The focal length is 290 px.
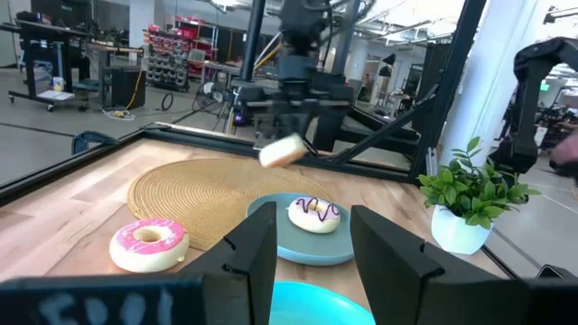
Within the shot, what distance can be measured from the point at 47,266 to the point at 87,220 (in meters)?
0.087

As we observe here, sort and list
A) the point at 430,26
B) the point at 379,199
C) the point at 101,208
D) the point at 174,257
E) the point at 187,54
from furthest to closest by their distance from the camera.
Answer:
the point at 187,54 → the point at 430,26 → the point at 379,199 → the point at 101,208 → the point at 174,257

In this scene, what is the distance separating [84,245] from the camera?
14.08 inches

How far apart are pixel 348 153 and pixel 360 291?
0.461 metres

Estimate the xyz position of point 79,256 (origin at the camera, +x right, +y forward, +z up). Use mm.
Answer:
(-249, 341, -107)

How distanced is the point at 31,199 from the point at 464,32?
88.2 cm

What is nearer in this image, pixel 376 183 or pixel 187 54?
pixel 376 183

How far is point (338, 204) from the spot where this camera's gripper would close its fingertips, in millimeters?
484

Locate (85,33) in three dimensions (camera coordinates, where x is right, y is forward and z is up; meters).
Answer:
(-2.331, 3.268, 1.492)

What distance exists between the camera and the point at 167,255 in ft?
1.091

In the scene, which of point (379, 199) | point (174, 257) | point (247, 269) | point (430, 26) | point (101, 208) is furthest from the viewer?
point (430, 26)

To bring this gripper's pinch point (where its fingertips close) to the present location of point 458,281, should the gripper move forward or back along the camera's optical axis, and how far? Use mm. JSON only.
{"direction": "back", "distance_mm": 53}

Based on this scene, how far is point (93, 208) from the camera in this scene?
426mm

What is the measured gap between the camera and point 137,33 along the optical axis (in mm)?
4140

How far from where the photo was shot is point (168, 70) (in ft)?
14.017

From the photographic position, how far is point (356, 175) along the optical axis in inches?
29.97

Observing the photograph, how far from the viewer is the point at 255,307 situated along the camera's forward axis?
6.7 centimetres

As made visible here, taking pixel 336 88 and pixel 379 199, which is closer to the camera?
pixel 336 88

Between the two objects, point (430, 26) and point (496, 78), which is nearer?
point (496, 78)

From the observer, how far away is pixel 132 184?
50.3cm

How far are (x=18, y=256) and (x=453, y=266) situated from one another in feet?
1.442

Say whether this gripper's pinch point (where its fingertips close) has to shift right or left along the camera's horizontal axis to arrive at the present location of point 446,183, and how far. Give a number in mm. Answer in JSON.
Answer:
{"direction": "right", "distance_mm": 233}

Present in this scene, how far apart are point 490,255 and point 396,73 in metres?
3.432

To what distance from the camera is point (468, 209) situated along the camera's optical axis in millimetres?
447

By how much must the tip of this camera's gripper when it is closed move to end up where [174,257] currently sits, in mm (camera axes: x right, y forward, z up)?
(-145, 226, -87)

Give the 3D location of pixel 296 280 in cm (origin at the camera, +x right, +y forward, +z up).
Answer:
(0.6, 36.5, -14.3)

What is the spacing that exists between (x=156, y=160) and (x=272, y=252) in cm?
61.4
